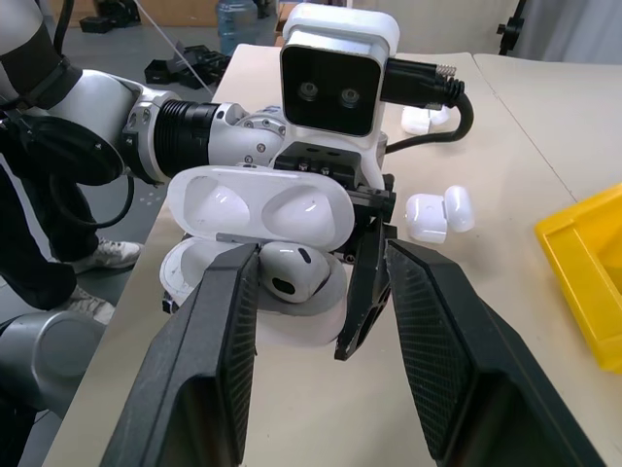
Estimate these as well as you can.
camera to point (555, 250) distance pls
A: 1.271 m
B: 0.600 m
C: 0.284 m
-> C: 0.284 m
For this image, determine the depth of point (87, 407).
A: 0.116 m
B: 0.227 m
-> B: 0.227 m
What is the depth value of point (221, 295)?
A: 0.071 m
B: 0.016 m
C: 0.034 m
D: 0.008 m
-> A: 0.071 m
Along the viewing direction, how far away is point (45, 111)?
A: 0.501 m
B: 0.247 m
-> B: 0.247 m
Between point (74, 333) and point (89, 397), which is at greater depth?
A: point (89, 397)
B: point (74, 333)
-> B: point (74, 333)
Next, the distance between point (45, 111) and point (89, 397).
A: 0.182 m
B: 0.112 m
-> A: 0.182 m
Please tell me the depth of point (301, 308) as seen from the camera.
A: 0.019 m
B: 0.059 m
C: 0.033 m
D: 0.105 m
-> D: 0.105 m
